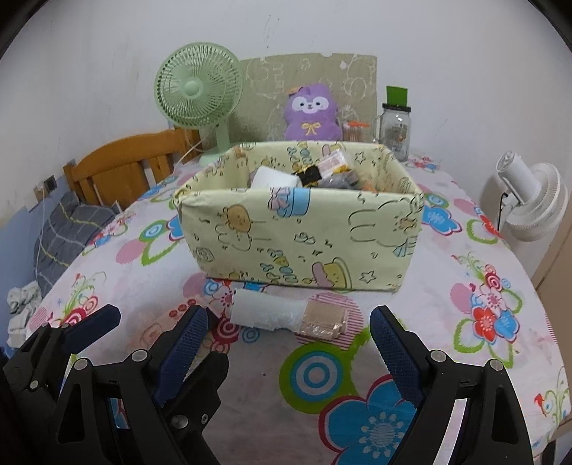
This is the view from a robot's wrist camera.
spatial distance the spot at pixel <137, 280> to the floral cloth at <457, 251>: 392 millimetres.
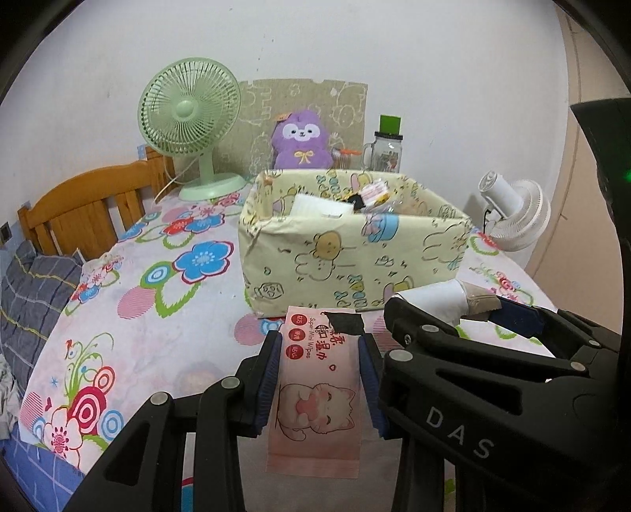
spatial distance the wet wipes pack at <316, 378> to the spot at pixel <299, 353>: 15 millimetres.
